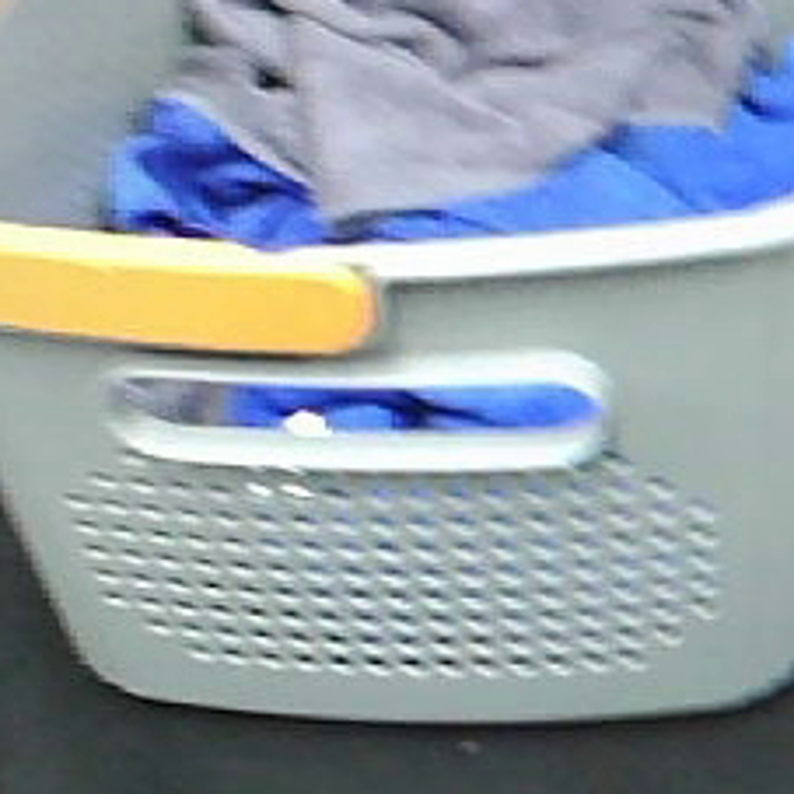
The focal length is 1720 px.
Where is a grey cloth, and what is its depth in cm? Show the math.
Position in the image: (431, 68)
Opposite edges: (166, 87), (749, 56)
Apparent size = √((749 − 166)² + (87 − 56)²) = 584 px
Actual size ≈ 22.1 cm
Distance from the camera = focal length × actual size / apparent size = 1720 × 22.1 / 584 = 65.1 cm
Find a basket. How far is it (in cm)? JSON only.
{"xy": [624, 557], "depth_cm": 45.0}
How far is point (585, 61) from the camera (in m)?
0.660
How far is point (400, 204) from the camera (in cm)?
59.4
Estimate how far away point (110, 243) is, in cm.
37.8
